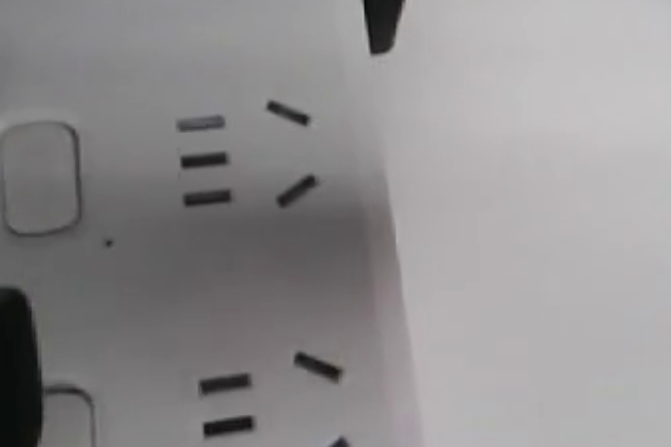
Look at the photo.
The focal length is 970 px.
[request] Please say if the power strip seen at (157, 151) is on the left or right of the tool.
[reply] left
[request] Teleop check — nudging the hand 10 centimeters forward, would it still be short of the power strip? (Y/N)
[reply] N
